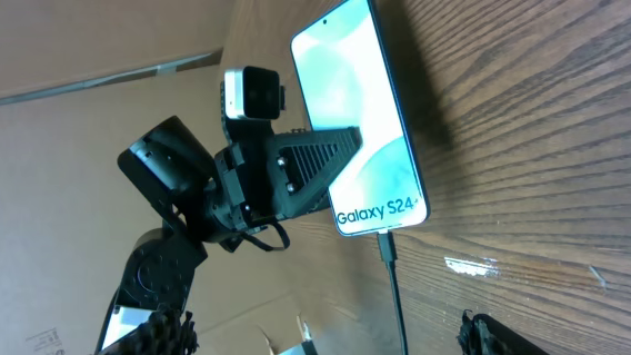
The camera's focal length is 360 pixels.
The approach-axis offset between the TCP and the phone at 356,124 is 18.0 centimetres.
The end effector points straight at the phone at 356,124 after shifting 1.5 centimetres to the right and 1.4 centimetres up.
